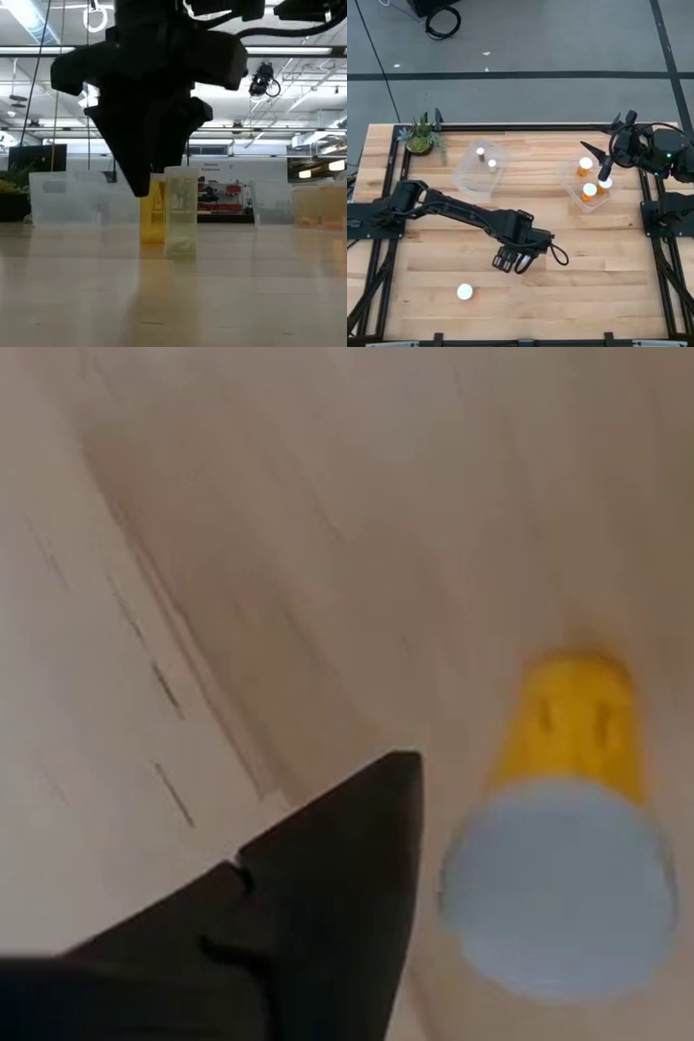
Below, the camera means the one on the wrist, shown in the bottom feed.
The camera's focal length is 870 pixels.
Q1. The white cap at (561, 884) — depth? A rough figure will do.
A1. 9 cm

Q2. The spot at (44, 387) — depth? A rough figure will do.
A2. 16 cm

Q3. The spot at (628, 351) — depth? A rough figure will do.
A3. 13 cm

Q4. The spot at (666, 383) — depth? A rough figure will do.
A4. 13 cm

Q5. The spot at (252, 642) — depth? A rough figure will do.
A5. 16 cm

